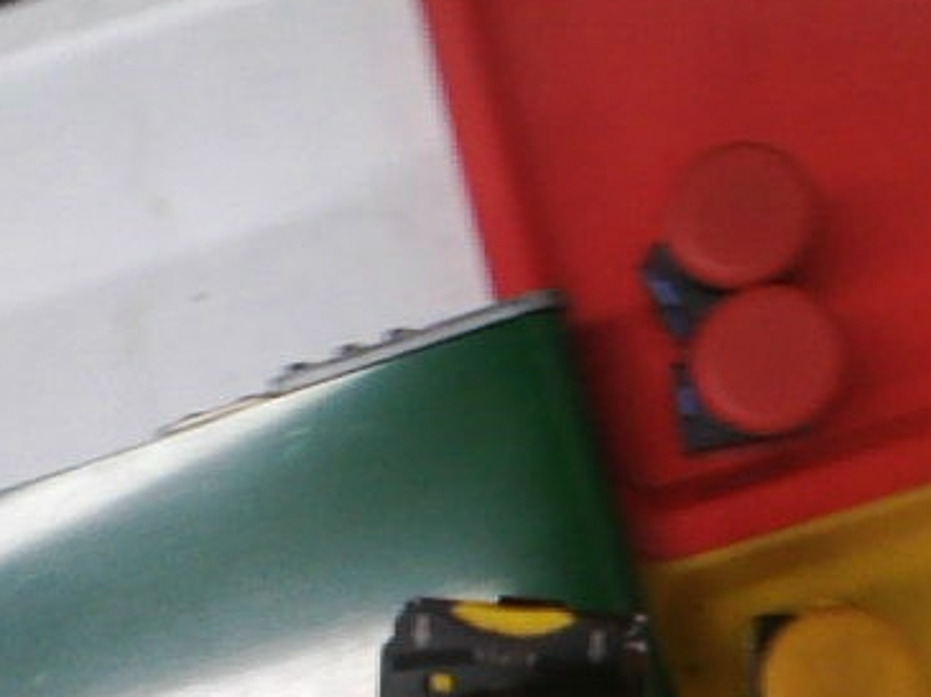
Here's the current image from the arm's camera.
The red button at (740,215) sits 12.4 in from the camera.
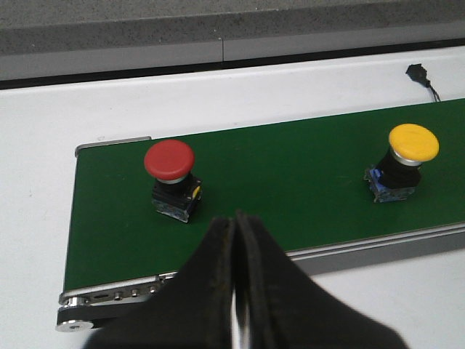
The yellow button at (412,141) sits 11.2 in from the camera.
